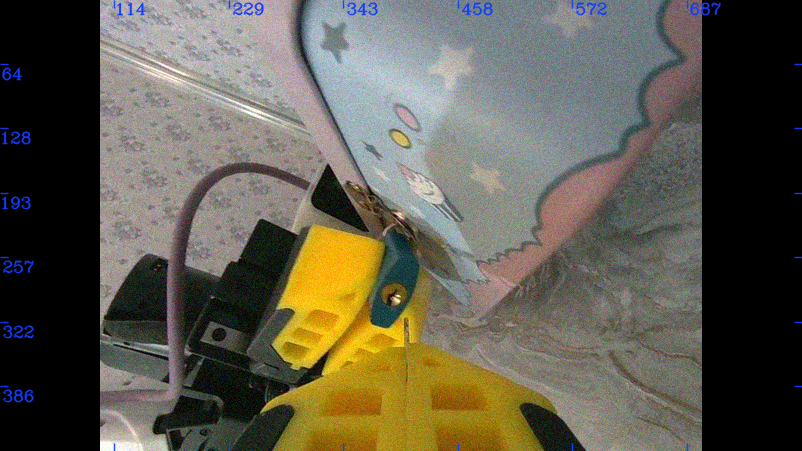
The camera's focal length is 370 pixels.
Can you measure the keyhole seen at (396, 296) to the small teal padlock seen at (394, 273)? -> about 0.3 inches
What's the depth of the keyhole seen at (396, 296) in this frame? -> about 4.6 inches
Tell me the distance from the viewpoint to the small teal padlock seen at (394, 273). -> about 4.6 inches
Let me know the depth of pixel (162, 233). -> about 28.5 inches
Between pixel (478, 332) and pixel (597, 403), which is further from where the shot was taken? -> pixel (478, 332)
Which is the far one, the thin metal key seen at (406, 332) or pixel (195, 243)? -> pixel (195, 243)
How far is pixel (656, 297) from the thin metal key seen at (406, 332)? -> about 4.8 inches
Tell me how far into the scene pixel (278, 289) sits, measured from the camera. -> about 5.9 inches
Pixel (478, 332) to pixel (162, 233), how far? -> about 27.6 inches
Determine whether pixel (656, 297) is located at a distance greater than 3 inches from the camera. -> yes
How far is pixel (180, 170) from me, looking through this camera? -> about 30.4 inches
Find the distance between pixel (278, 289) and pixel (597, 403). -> about 6.2 inches
